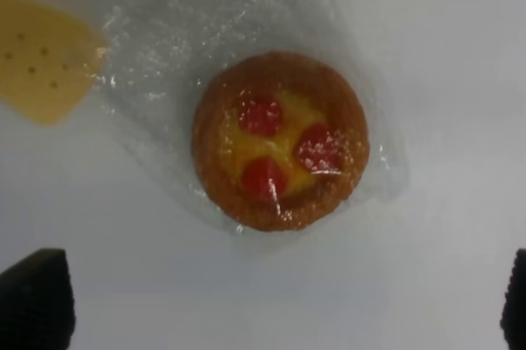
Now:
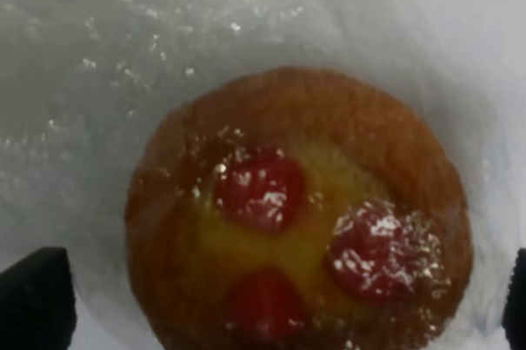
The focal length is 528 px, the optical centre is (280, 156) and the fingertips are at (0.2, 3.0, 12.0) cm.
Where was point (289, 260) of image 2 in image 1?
[276, 154]
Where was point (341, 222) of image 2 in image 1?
[302, 134]
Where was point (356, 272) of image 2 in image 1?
[309, 160]
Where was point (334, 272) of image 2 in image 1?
[298, 160]
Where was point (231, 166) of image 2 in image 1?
[247, 103]
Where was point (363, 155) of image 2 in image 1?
[314, 100]
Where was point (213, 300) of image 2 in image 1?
[237, 175]
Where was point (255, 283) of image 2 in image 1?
[258, 165]
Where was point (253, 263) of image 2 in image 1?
[257, 155]
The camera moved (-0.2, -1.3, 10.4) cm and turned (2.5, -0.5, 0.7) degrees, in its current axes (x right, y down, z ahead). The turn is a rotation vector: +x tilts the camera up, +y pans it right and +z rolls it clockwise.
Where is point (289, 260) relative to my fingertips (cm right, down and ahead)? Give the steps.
Match in image 1: (276, 154)
Lens distortion: small
Corrected for the turn = (276, 154) rotated by (-2.5, 0.5, -0.7) degrees = (281, 177)
Disparity in y = 177 - 260 = -83 px
Pixels from centre = 177 - 156 = 21 px
Depth = (focal length * move down - pixels from centre * move ahead) / disparity = (528 * (-1.3) - 21 * 10.4) / (-83) = (-686.4 - 218.4) / (-83) = -904.8 / (-83) = 10.9 cm
Right of the camera = (x - centre x) * depth / focal length = (289 - 280) * 10.9 / 528 = 0.2 cm
Down from the camera = (y - centre y) * depth / focal length = (260 - 156) * 10.9 / 528 = 2.1 cm
From the fingertips = (right, down, depth) - fingertips = (0.2, 2.1, 10.9) - (0.2, 3.0, 12.0) = (0.0, -0.9, -1.1) cm
If I closed now, would that point be between the fingertips? maybe
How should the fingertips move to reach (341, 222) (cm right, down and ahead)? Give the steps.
Match in image 1: (302, 134)
Lens distortion: small
Corrected for the turn = (302, 134) rotated by (-2.5, 0.5, -0.7) degrees = (306, 157)
Disparity in y = 157 - 222 = -65 px
Pixels from centre = 157 - 156 = 1 px
Depth = (focal length * move down - pixels from centre * move ahead) / disparity = (528 * (-1.3) - 1 * 10.4) / (-65) = (-686.4 - 10.4) / (-65) = -696.8 / (-65) = 10.7 cm
Right of the camera = (x - centre x) * depth / focal length = (341 - 280) * 10.7 / 528 = 1.2 cm
Down from the camera = (y - centre y) * depth / focal length = (222 - 156) * 10.7 / 528 = 1.3 cm
From the fingertips = (right, down, depth) - fingertips = (1.2, 1.3, 10.7) - (0.2, 3.0, 12.0) = (1.0, -1.7, -1.3) cm
If I closed now, would that point be between the fingertips? no
